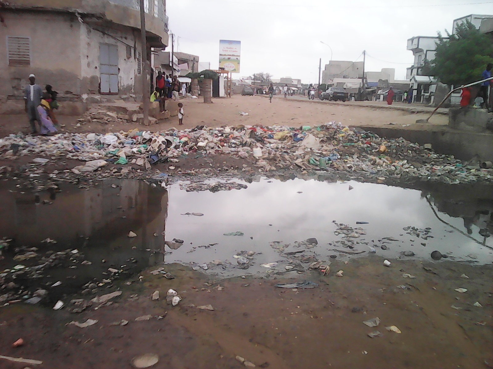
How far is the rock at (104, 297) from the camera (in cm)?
283.2
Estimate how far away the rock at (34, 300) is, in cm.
277.5
